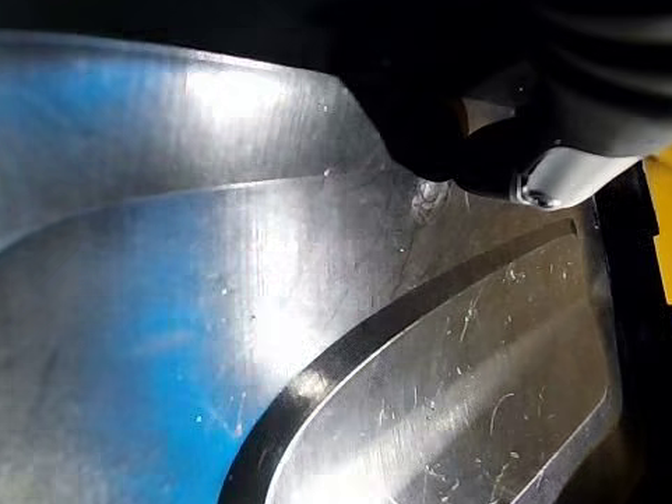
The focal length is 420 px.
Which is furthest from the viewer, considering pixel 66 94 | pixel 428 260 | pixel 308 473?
pixel 428 260

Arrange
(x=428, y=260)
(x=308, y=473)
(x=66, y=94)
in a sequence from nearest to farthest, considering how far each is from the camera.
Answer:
(x=66, y=94) → (x=308, y=473) → (x=428, y=260)

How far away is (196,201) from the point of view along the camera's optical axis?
0.077 meters

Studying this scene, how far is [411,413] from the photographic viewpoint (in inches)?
4.24

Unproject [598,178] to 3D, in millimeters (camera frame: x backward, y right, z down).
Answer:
(-81, 52, -15)

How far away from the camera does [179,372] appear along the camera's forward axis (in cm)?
7.6

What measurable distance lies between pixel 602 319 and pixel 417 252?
119mm

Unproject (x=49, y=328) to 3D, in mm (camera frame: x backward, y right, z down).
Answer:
(-67, -43, 12)

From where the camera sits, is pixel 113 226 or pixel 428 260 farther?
pixel 428 260

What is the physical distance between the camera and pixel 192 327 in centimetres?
7.7

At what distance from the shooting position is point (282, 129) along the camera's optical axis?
84 mm

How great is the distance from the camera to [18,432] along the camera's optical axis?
0.211 ft

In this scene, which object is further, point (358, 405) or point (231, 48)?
point (358, 405)

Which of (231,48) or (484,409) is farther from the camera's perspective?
(484,409)

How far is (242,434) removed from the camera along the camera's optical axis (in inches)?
3.18

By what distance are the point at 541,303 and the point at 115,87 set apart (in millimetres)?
139

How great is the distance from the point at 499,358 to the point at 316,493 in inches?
2.74

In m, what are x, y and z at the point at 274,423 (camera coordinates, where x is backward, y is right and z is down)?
(-0.087, -0.012, 0.034)

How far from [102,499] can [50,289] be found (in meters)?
0.034

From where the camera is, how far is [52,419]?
66mm

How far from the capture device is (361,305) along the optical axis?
0.327 ft
